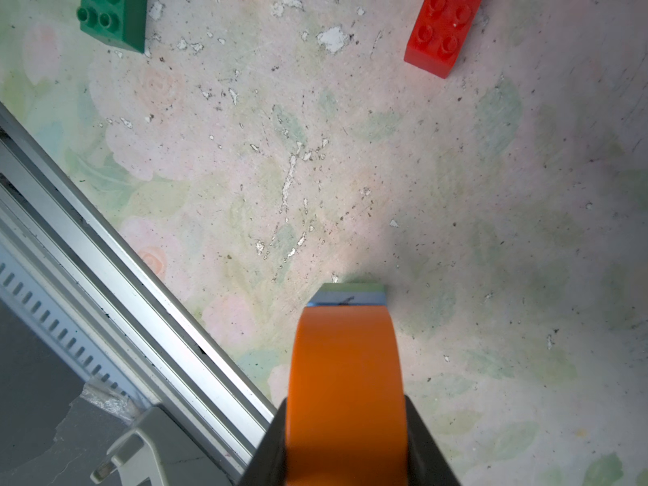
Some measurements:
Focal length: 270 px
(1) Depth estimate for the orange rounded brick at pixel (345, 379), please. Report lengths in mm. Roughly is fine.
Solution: 75
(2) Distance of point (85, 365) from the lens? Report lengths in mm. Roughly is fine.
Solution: 278
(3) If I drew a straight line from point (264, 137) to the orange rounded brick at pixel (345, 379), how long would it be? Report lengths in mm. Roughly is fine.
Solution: 185
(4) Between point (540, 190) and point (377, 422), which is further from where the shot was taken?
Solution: point (540, 190)
